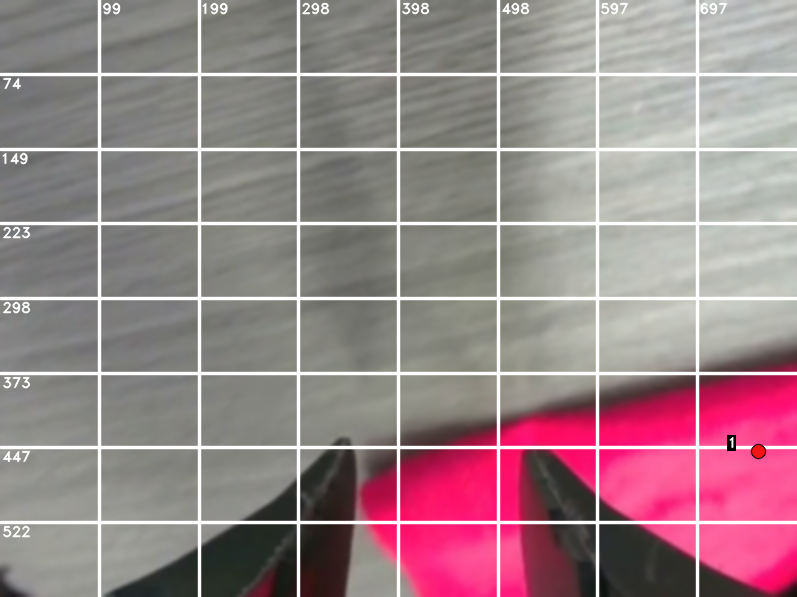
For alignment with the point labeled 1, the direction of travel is right.
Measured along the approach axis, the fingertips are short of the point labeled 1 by 6 millimeters.
